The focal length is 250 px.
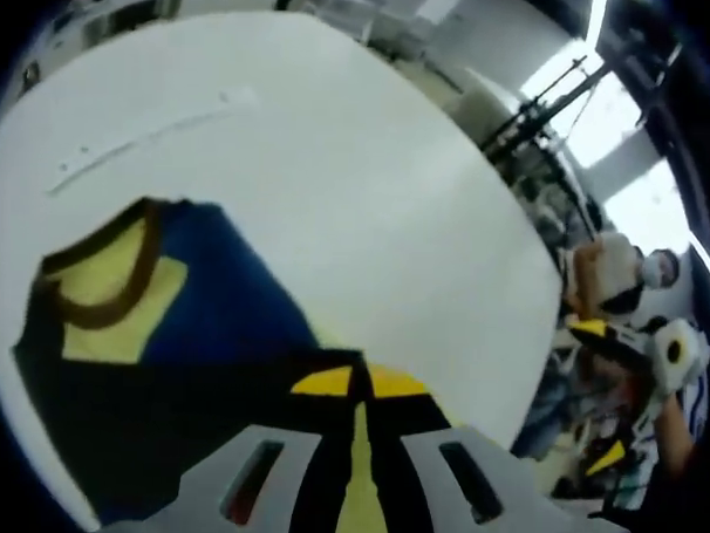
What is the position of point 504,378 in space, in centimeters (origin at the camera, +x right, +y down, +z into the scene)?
(19.2, 14.6, 25.6)

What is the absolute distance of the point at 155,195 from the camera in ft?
0.539

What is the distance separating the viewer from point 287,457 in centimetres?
4.7

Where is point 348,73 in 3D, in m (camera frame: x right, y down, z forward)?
(-0.014, -0.384, 0.387)

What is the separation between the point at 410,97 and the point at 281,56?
287mm

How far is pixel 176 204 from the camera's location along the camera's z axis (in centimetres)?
15.8

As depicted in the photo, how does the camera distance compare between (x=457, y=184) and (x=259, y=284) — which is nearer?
(x=259, y=284)

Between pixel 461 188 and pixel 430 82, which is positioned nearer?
pixel 461 188

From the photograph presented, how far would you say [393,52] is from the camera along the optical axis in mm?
2260

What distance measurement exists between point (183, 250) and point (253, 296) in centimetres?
6.7

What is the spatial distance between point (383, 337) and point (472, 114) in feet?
7.028

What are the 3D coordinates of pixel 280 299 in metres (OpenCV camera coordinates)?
(-0.053, 0.023, 0.171)

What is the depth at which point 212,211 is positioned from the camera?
0.549 ft

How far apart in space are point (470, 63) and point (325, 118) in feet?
14.998

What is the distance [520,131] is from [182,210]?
32.13 inches

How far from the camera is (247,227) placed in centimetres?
19.6

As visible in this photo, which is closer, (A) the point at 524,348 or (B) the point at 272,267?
(B) the point at 272,267

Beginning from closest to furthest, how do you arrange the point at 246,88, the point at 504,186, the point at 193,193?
1. the point at 193,193
2. the point at 246,88
3. the point at 504,186

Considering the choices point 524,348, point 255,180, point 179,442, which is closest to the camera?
point 179,442

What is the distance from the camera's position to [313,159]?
0.836 ft

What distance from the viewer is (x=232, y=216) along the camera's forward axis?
193 mm

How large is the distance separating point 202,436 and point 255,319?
9.3 centimetres

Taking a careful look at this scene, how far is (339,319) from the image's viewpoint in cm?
20.1
